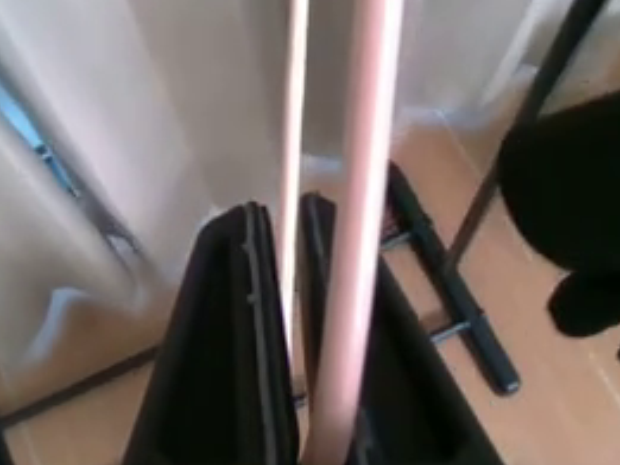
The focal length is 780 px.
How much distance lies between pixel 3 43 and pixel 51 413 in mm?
761

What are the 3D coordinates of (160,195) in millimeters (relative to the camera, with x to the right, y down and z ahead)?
(-197, -48, 1003)

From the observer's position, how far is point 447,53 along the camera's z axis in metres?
1.149

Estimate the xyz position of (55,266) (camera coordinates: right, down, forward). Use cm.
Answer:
(-36.6, 4.9, 108.4)

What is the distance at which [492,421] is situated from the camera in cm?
117.8

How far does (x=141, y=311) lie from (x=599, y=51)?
853 mm

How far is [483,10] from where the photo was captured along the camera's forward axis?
3.421ft

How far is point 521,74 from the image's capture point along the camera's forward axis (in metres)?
1.321

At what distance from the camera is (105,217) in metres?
0.940

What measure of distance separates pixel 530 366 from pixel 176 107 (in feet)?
2.193

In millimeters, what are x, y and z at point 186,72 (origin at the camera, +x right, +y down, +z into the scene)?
(-132, -170, 821)

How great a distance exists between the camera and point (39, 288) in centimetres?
116.7

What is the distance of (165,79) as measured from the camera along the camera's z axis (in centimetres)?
84.6

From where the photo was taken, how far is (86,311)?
1250mm

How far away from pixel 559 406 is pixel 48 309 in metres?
0.805

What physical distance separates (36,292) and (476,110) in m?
0.758

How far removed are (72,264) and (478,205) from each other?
53.7 cm

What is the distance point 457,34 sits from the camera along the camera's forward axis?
1.101m
